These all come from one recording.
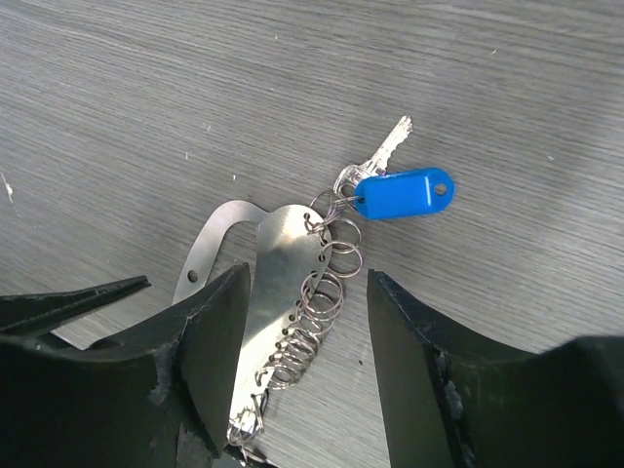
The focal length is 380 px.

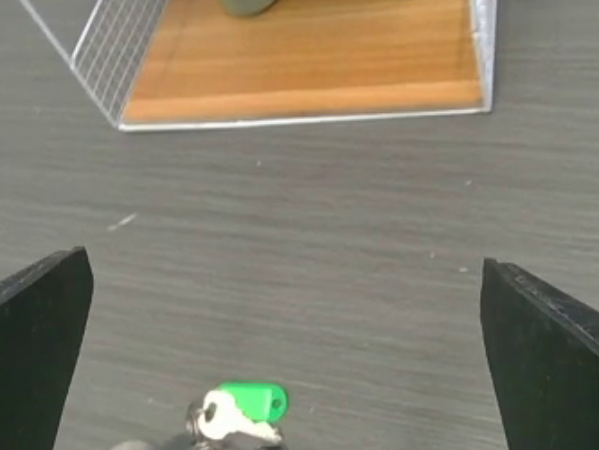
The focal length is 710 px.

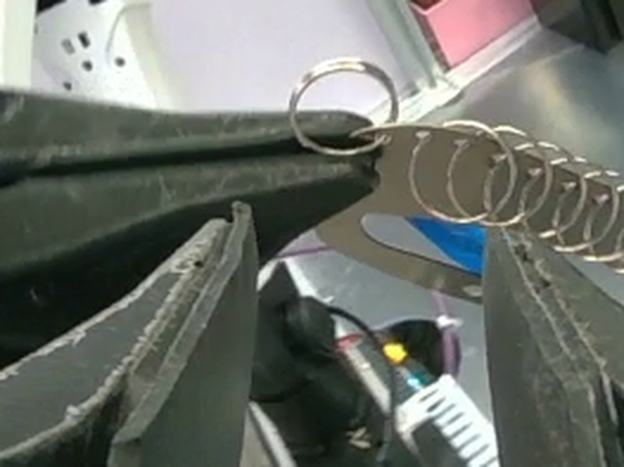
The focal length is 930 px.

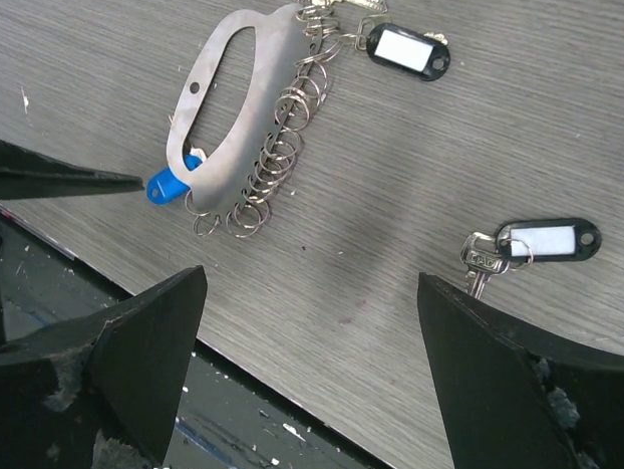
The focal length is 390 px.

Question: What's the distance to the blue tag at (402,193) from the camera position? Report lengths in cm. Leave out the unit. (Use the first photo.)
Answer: 18.6

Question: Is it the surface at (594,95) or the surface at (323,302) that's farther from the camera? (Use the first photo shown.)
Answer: surface at (323,302)

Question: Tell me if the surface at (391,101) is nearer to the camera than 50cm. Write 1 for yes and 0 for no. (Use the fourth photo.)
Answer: 1

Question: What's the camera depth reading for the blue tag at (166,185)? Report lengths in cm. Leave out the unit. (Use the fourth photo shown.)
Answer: 27.8

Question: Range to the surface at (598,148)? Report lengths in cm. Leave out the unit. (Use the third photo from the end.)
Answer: 44.4

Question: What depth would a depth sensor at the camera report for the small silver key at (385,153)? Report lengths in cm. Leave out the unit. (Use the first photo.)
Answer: 19.0

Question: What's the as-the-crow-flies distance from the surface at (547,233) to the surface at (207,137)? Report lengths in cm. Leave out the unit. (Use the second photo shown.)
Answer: 26.2

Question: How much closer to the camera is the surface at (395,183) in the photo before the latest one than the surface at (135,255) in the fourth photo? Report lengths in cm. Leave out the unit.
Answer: 10.6

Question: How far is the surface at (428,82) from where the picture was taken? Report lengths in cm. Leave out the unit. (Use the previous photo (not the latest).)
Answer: 89.6

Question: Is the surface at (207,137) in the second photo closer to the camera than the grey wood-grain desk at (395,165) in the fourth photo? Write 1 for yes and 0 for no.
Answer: 0

